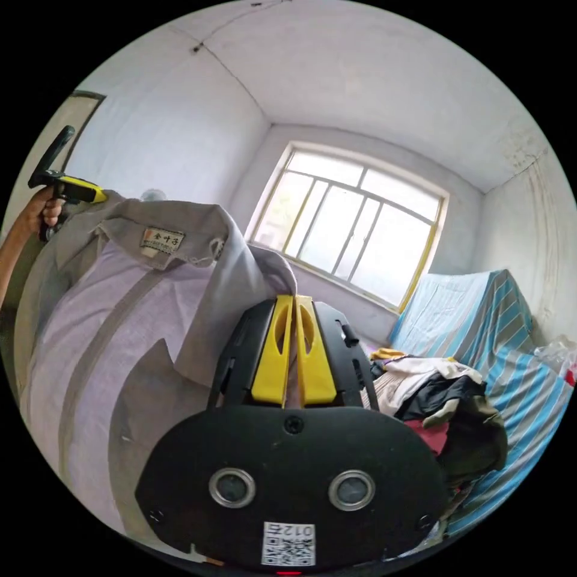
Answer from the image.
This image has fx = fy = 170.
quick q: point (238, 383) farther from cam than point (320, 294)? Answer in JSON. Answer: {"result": false}
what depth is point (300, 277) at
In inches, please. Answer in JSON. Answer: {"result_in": 86.6}
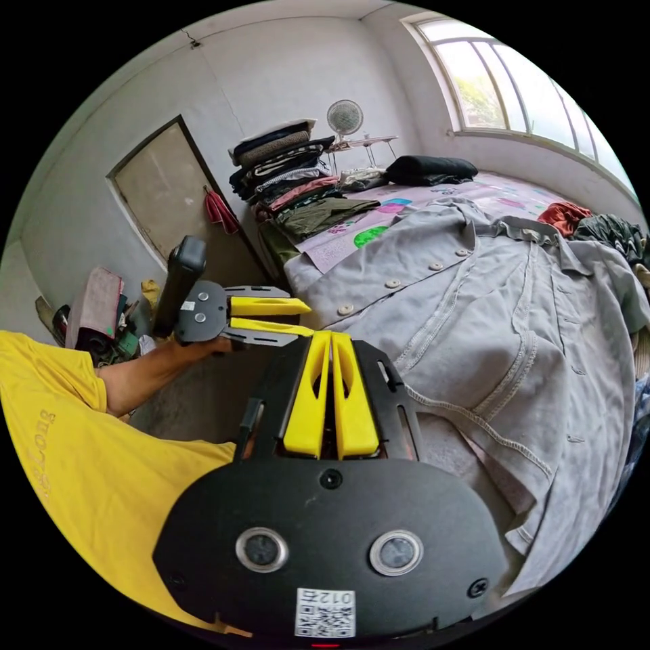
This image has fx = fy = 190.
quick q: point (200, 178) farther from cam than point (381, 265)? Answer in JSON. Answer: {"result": true}
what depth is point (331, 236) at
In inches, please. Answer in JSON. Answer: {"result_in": 20.8}
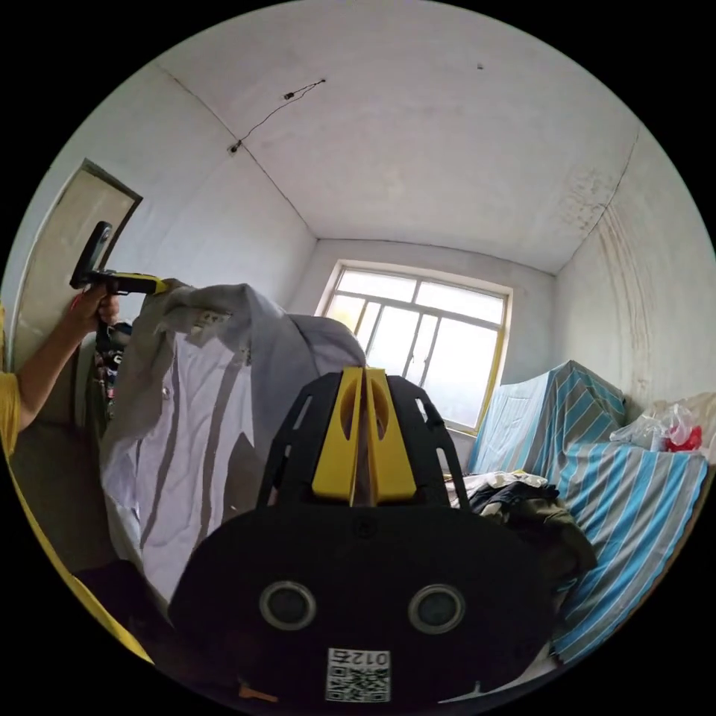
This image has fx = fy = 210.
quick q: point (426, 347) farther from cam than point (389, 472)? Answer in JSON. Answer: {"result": true}
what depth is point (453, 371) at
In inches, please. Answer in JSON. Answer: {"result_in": 93.5}
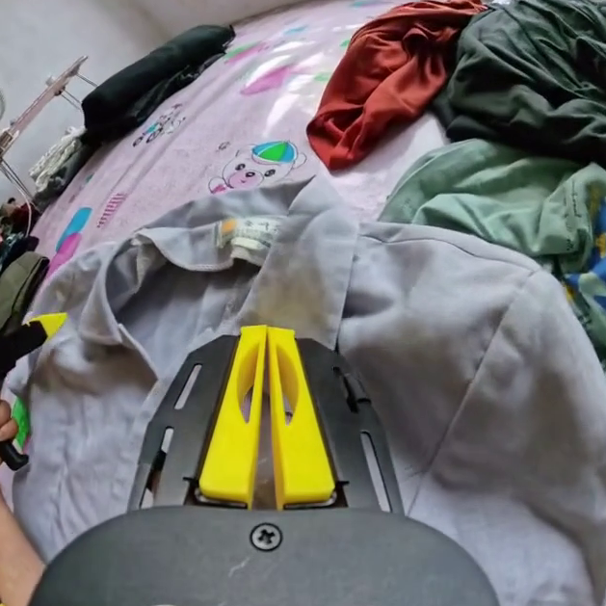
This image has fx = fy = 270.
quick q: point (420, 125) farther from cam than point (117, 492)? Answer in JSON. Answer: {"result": true}
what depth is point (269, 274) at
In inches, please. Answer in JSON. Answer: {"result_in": 6.4}
